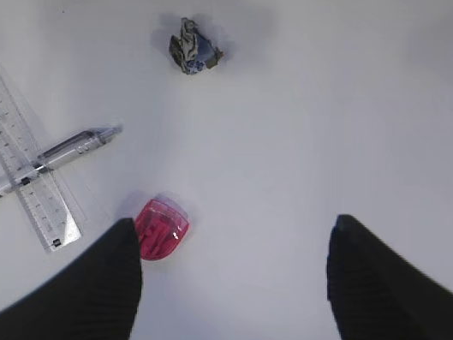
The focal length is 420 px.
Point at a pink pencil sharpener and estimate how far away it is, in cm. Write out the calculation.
Pixel: (162, 230)
Opposite edges: (138, 214), (178, 246)
Apparent size = sqrt((178 - 138)^2 + (246 - 214)^2) = 51 px
True size: about 3.8 cm
Depth = focal length * true size / apparent size = 420 * 3.8 / 51 = 31.3 cm
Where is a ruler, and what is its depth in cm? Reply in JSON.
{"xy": [16, 147], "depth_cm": 31.2}
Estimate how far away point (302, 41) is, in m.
0.32
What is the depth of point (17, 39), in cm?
31.1
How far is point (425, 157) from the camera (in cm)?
33.2
